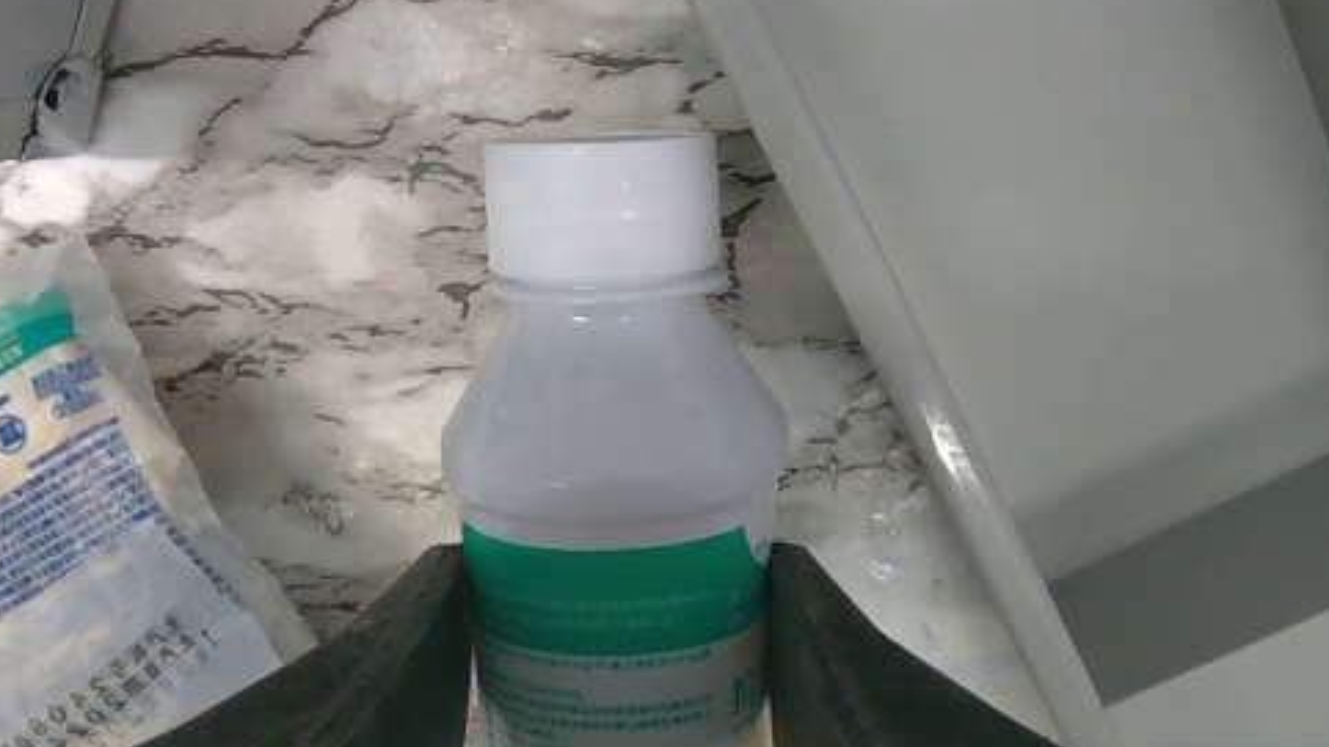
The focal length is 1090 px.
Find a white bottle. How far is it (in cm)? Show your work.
Pixel: (616, 436)
Edge pixels: (464, 525), (770, 525)
Apparent size = 770 - 464 = 306 px
Actual size ~ 3.8 cm
Depth = focal length * actual size / apparent size = 1090 * 3.8 / 306 = 13.5 cm
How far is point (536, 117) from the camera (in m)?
0.154
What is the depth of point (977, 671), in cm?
17.8
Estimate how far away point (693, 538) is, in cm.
12.7
